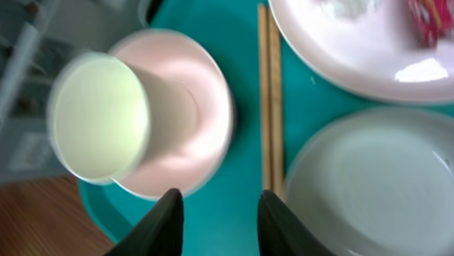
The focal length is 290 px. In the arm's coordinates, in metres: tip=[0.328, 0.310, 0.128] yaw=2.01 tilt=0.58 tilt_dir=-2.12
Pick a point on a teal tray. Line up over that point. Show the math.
Teal tray: pixel (230, 13)
Where the gripper would land: (275, 154)
Offset right in the picture ≈ -0.037 m
Offset up in the picture ≈ 0.112 m
Picture right, in the arm's axes = (cos(yaw), sin(yaw)) = (cos(2.01), sin(2.01)) = (-0.425, 0.905)
Picture up, in the arm's axes = (-sin(yaw), cos(yaw)) = (-0.905, -0.425)
Move = offset right · picture right + offset up · picture up = -0.037 · (-0.425, 0.905) + 0.112 · (-0.905, -0.425) = (-0.086, -0.081) m
New position = tip + move = (0.328, 0.310) + (-0.086, -0.081) = (0.242, 0.229) m
Length of the move = √((-0.086)² + (-0.081)²) = 0.118 m
Lined up before moving (within 0.02 m)? 0.118 ≥ 0.02, so no
